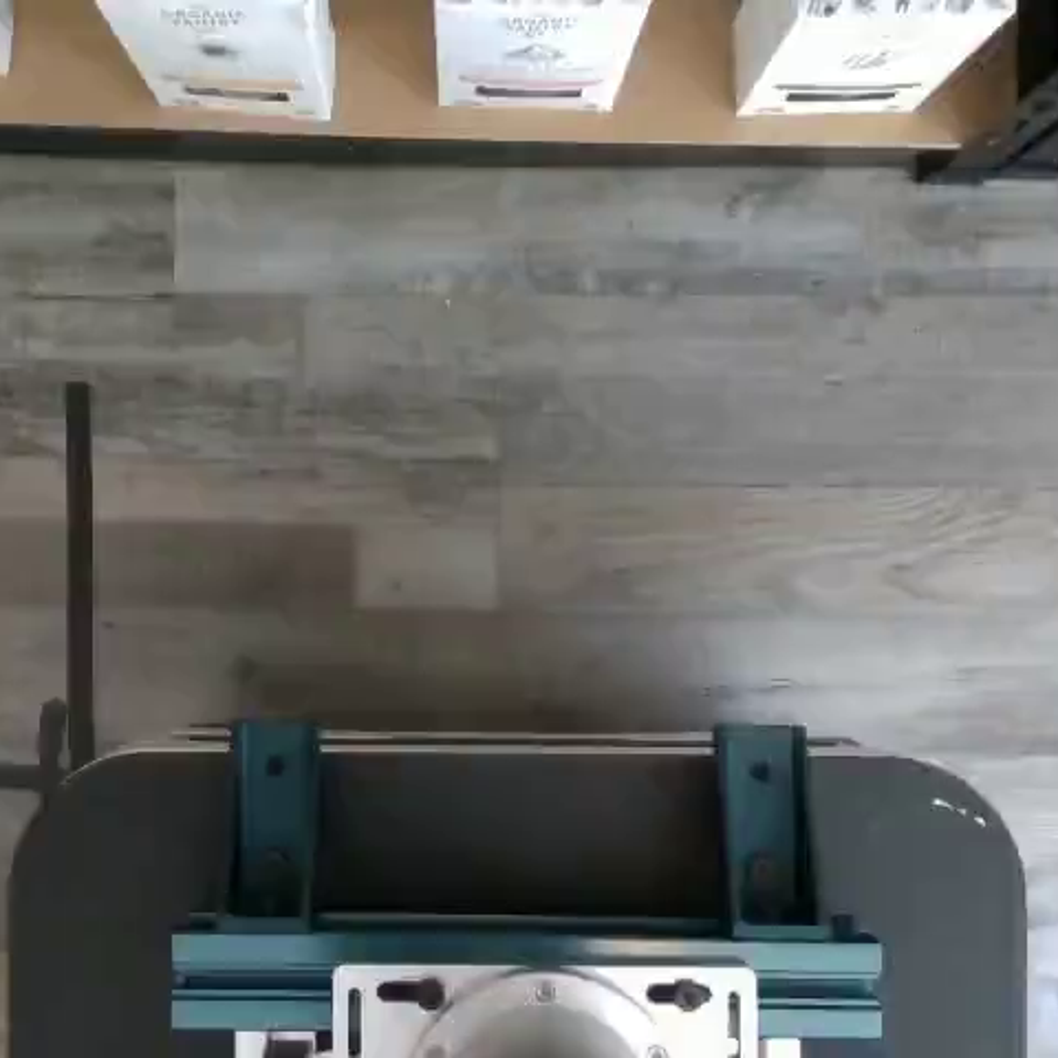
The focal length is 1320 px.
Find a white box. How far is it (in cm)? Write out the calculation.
Pixel: (810, 56)
Opposite edges: (737, 58), (966, 58)
Size in the image = 966 - 737 = 229 px
Physical size ≈ 14.2 cm
Depth = focal length × physical size / size in the image = 1320 × 14.2 / 229 = 81.9 cm
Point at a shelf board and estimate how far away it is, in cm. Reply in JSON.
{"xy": [71, 78], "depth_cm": 92.5}
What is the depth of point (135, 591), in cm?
99.5
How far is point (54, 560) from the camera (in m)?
0.995
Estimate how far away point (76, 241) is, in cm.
99.8
